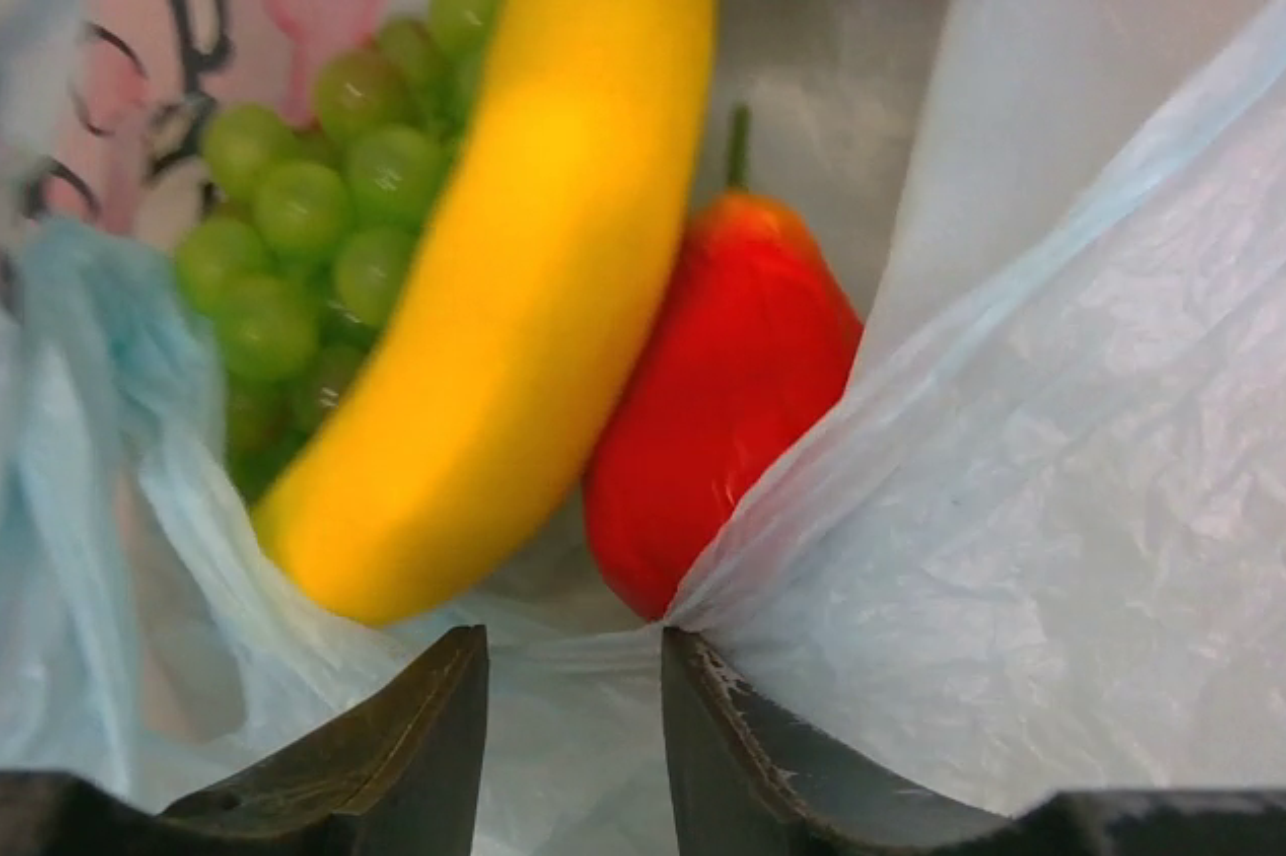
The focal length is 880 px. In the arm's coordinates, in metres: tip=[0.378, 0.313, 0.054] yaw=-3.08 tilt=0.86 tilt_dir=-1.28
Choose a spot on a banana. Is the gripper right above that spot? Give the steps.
Banana: at (412, 532)
Going straight down, the gripper lands at: (580, 649)
Gap right in the image ≈ -0.016 m
Gap up in the image ≈ 0.021 m
Image right, in the arm's axes = (cos(yaw), sin(yaw)) = (cos(-3.08), sin(-3.08)) = (-0.998, -0.062)
Image up, in the arm's axes = (-sin(yaw), cos(yaw)) = (0.062, -0.998)
Move = gap right × image right + gap up × image up = -0.016 × (-0.998, -0.062) + 0.021 × (0.062, -0.998) = (0.017, -0.020) m
Target = tip + move = (0.378, 0.313) + (0.017, -0.020) = (0.395, 0.293) m
Length of the move = √(0.017² + (-0.020)²) = 0.026 m
Lined up (within 0.02 m)? 0.026 ≥ 0.02, so no
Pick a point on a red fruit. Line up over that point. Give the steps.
Red fruit: at (741, 374)
Going straight down, the gripper lands at: (580, 649)
Gap right in the image ≈ 0.030 m
Gap up in the image ≈ 0.044 m
Image right, in the arm's axes = (cos(yaw), sin(yaw)) = (cos(-3.08), sin(-3.08)) = (-0.998, -0.062)
Image up, in the arm's axes = (-sin(yaw), cos(yaw)) = (0.062, -0.998)
Move = gap right × image right + gap up × image up = 0.030 × (-0.998, -0.062) + 0.044 × (0.062, -0.998) = (-0.027, -0.046) m
Target = tip + move = (0.378, 0.313) + (-0.027, -0.046) = (0.351, 0.267) m
Length of the move = √((-0.027)² + (-0.046)²) = 0.053 m
Lined up before the move (within 0.02 m)? 0.053 ≥ 0.02, so no
